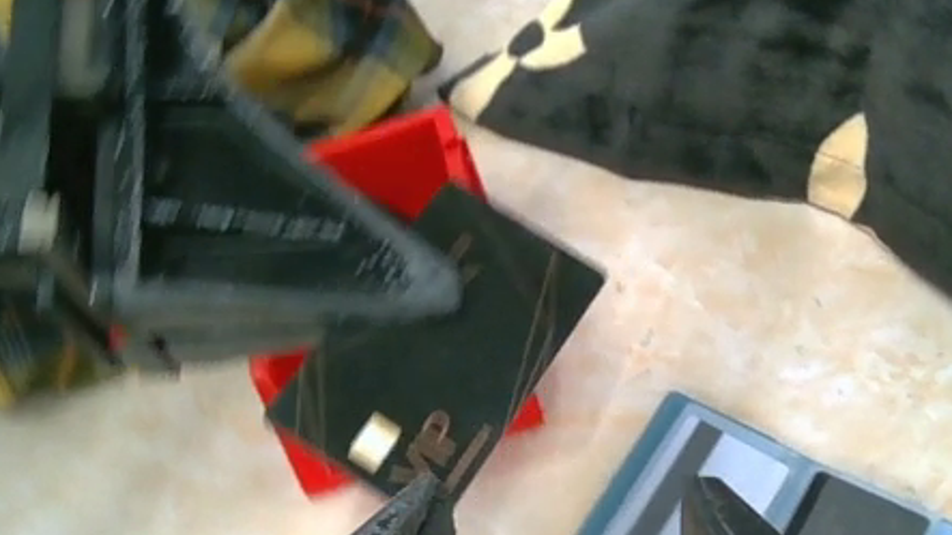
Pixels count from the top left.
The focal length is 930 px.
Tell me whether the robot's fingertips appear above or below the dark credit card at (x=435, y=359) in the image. Below.
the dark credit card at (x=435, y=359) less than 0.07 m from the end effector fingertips No.
